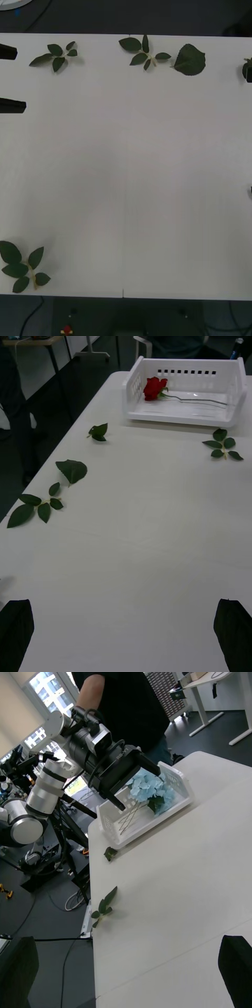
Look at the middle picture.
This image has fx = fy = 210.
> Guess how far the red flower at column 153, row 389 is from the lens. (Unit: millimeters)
756
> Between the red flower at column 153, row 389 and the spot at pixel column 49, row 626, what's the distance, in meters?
0.79
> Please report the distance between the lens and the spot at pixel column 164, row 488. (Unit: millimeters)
524
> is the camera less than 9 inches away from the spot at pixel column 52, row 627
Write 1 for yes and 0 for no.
0
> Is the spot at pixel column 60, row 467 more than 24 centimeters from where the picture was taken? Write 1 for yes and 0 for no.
1
